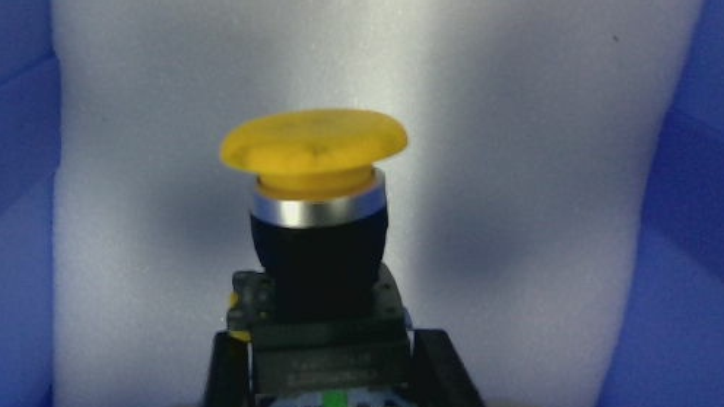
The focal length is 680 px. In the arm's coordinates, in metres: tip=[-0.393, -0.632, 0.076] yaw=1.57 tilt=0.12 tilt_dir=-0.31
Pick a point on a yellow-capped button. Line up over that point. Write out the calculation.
Yellow-capped button: pixel (317, 153)
Spot straight below the gripper: (330, 369)
Error right in the image ≈ -0.002 m
Error up in the image ≈ 0.054 m
Image right, in the arm's axes = (cos(yaw), sin(yaw)) = (cos(1.57), sin(1.57)) = (0.001, 1.000)
Image up, in the arm's axes = (-sin(yaw), cos(yaw)) = (-1.000, 0.001)
Move = error right × image right + error up × image up = -0.002 × (0.001, 1.000) + 0.054 × (-1.000, 0.001) = (-0.054, -0.002) m
Goal = tip + move = (-0.393, -0.632) + (-0.054, -0.002) = (-0.447, -0.634) m
Length of the move = √((-0.054)² + (-0.002)²) = 0.054 m
Lined up before moving (within 0.02 m)? 0.054 ≥ 0.02, so no
